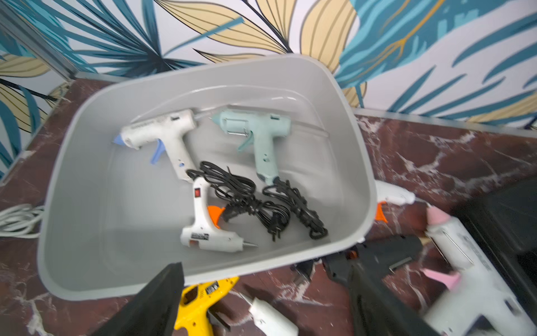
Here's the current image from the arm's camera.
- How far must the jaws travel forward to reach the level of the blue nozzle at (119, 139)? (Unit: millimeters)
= 290
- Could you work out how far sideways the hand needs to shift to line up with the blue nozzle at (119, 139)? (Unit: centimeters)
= left 29.0
